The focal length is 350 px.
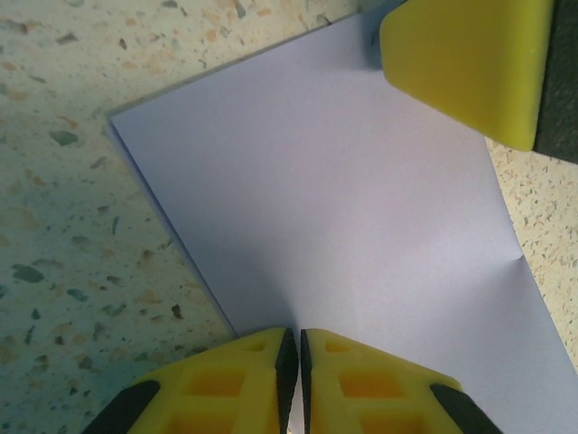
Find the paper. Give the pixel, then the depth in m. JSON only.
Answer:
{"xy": [343, 208], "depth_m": 0.094}

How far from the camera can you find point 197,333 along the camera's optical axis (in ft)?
0.27

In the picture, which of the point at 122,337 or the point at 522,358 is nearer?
the point at 122,337

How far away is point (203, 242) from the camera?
0.261 ft

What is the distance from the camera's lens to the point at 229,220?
81mm

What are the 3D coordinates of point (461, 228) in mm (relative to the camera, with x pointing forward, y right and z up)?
(116, 57, -4)

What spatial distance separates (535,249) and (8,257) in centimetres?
16.6

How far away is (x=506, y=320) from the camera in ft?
0.44

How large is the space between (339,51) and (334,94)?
11 millimetres

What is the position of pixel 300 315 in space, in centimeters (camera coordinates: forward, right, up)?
(9.3, 0.3, -2.6)

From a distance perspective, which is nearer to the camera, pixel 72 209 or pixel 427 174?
pixel 72 209

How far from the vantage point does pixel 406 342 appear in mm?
112

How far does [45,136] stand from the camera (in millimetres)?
64

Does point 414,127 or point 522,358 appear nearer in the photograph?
point 414,127

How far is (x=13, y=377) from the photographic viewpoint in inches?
2.63

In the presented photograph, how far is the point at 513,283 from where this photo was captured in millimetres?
133

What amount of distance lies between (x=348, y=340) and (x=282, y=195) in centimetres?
3.7

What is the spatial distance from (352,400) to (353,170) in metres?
0.06
